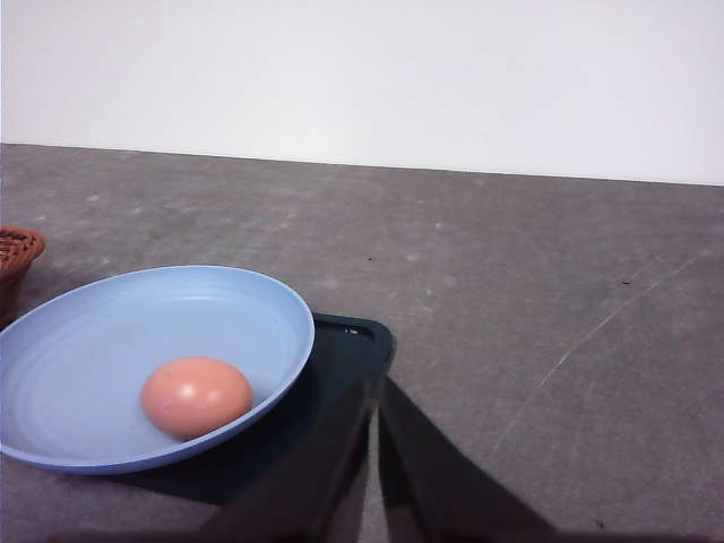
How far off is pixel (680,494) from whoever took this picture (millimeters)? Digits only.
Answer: 258
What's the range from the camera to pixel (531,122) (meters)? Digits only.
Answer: 0.671
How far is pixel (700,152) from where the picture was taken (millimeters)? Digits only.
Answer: 645
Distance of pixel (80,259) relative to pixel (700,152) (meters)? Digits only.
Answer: 0.720
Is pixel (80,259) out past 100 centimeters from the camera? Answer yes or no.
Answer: no
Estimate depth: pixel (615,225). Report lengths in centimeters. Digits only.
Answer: 55.0
